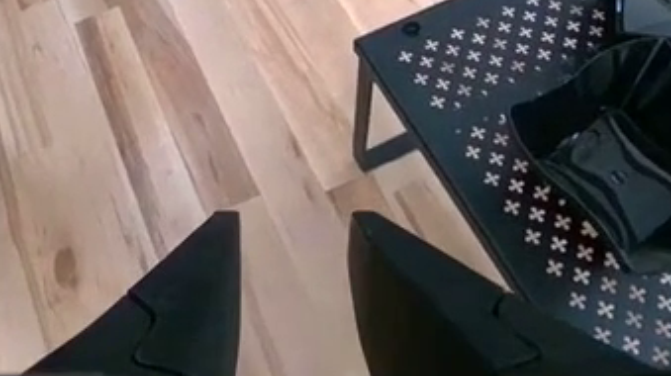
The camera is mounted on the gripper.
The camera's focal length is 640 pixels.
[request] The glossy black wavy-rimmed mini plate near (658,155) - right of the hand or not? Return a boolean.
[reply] True
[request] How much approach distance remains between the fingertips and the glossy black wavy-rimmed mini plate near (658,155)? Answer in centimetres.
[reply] 17.5 centimetres
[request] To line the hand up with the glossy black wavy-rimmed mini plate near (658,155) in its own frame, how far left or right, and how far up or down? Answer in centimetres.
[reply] Right 18.0 centimetres, down 6.1 centimetres
